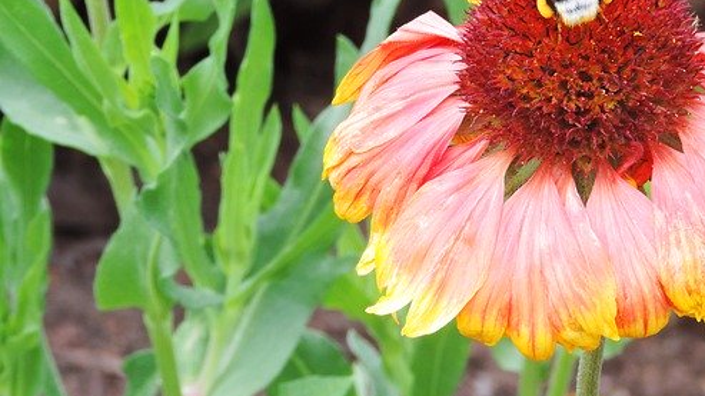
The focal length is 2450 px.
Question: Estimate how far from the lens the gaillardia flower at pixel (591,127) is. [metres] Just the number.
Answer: 0.306

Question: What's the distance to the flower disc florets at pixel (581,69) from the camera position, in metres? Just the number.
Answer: 0.311

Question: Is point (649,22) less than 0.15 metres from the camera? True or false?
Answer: False.

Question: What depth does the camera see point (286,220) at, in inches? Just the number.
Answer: 16.4

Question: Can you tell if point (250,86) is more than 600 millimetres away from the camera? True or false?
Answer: False.

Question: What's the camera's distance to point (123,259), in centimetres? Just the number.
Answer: 39.3

